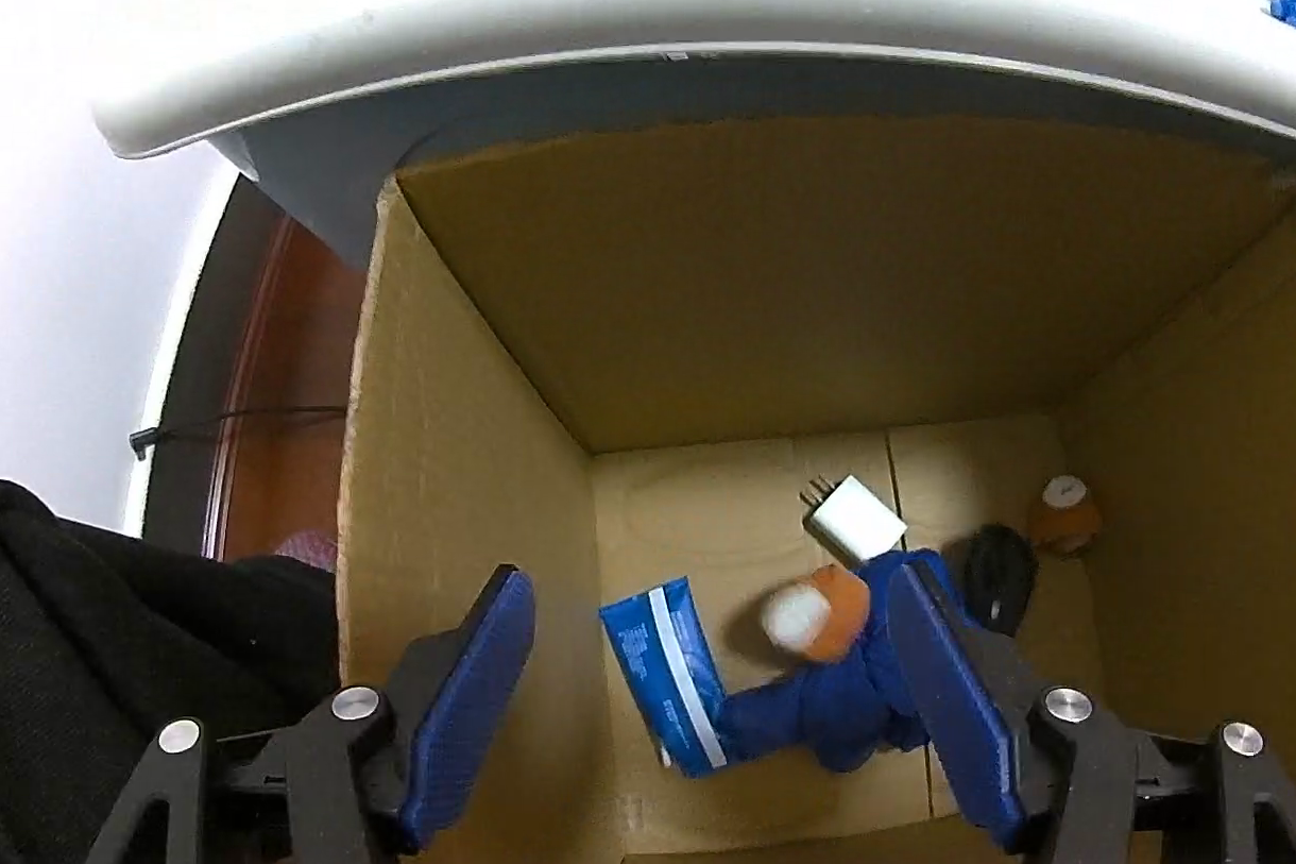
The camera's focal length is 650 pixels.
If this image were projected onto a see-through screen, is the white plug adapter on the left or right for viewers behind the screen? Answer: left
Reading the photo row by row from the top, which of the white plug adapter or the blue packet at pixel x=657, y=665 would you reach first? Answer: the white plug adapter
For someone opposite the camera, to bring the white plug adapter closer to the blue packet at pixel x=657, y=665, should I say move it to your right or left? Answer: right
